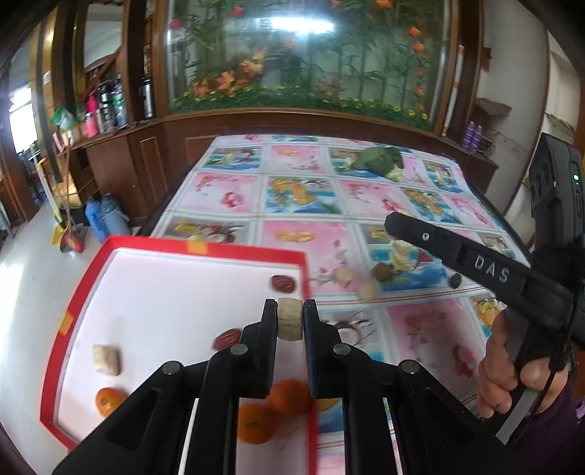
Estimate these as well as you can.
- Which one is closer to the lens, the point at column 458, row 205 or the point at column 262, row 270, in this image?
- The point at column 262, row 270.
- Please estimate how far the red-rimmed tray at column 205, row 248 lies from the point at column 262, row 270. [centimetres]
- Approx. 7.0 centimeters.
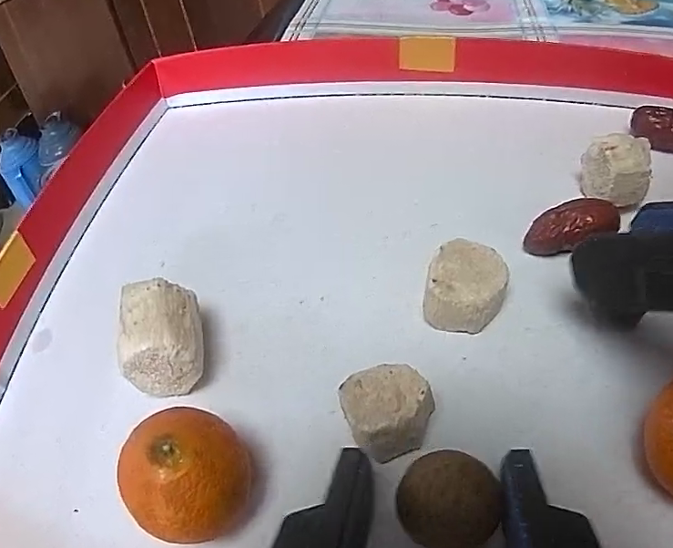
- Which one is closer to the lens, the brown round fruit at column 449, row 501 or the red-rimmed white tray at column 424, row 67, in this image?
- The brown round fruit.
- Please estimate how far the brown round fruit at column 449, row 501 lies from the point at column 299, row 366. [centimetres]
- Approx. 6.3 centimeters.
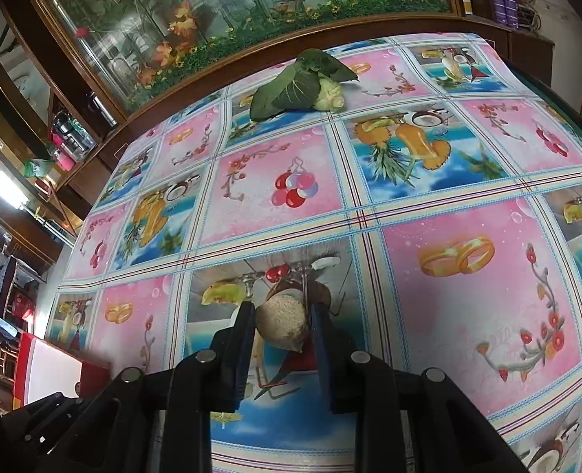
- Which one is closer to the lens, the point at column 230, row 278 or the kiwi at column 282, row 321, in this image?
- The kiwi at column 282, row 321.
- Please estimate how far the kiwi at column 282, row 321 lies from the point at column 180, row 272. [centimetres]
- Approx. 11.8 centimeters.
